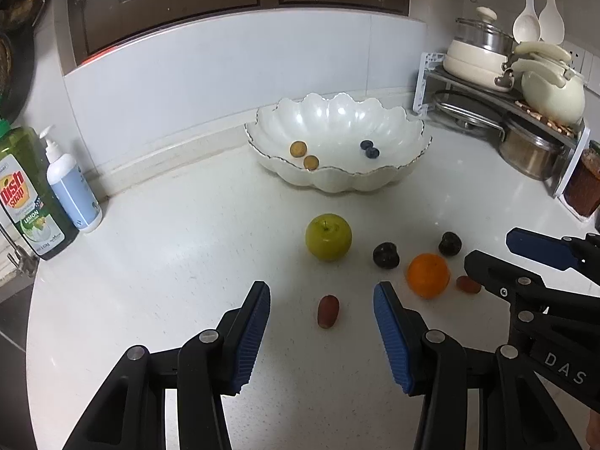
the green apple at pixel (x=328, y=232) depth (from camera) = 10.1 inches
the green apple at pixel (x=328, y=232) - width = 1.8 inches
distance between the white scalloped bowl at pixel (x=332, y=127) and the green apple at pixel (x=328, y=232) = 11.6 inches
